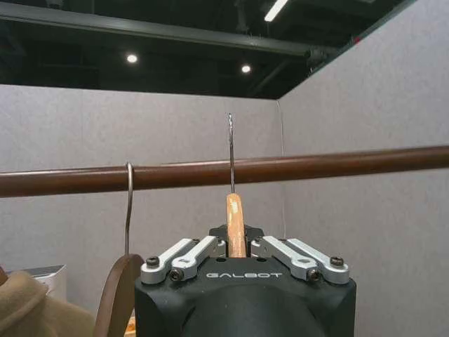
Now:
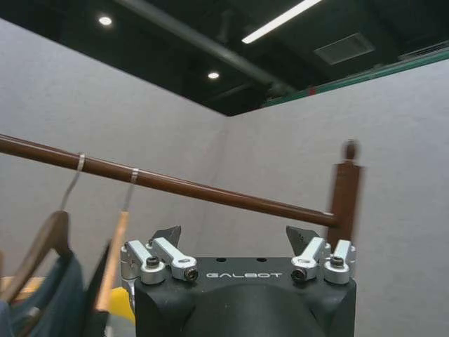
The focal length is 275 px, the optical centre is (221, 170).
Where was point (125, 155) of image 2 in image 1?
hidden
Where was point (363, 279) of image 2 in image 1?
out of view
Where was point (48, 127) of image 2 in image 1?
hidden
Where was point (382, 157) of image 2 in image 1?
out of view
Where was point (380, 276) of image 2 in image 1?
out of view
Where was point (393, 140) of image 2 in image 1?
out of view
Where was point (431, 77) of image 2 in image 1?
out of view
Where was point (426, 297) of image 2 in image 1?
out of view
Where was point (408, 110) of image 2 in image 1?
out of view
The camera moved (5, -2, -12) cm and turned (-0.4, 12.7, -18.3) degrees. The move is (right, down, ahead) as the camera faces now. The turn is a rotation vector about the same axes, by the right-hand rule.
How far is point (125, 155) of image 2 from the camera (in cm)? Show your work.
In image 1: hidden, so can't triangulate
Estimated depth: about 151.3 cm
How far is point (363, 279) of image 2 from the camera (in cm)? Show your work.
In image 1: out of view, so can't triangulate
Estimated depth: about 97.5 cm
